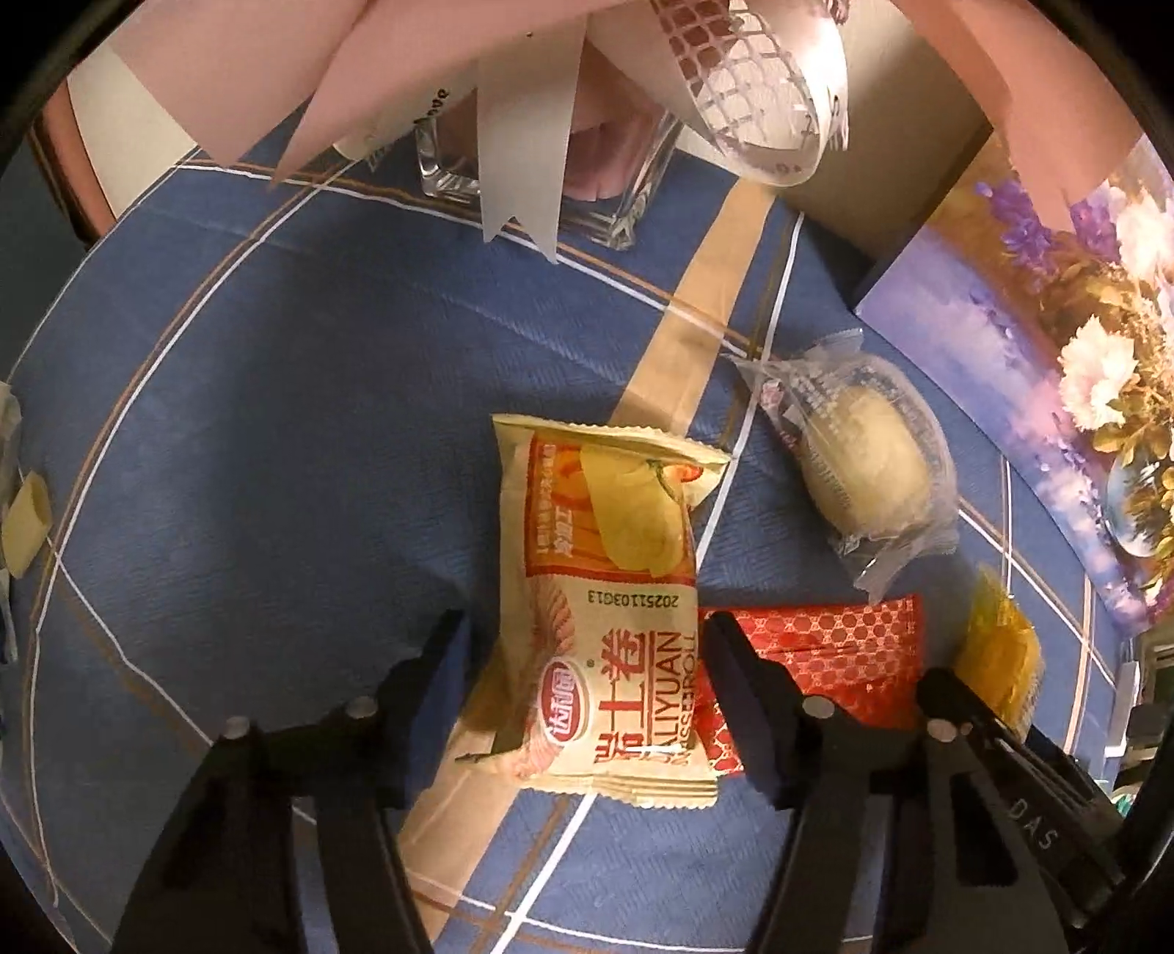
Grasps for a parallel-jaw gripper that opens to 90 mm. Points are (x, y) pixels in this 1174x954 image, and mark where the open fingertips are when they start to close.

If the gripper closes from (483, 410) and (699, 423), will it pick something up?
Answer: No

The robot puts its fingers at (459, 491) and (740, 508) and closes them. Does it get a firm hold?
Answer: Yes

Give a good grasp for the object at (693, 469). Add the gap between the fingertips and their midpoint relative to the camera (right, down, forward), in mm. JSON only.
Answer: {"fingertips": [[455, 603], [703, 622]], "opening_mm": 71, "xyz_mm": [0, 31, 121]}

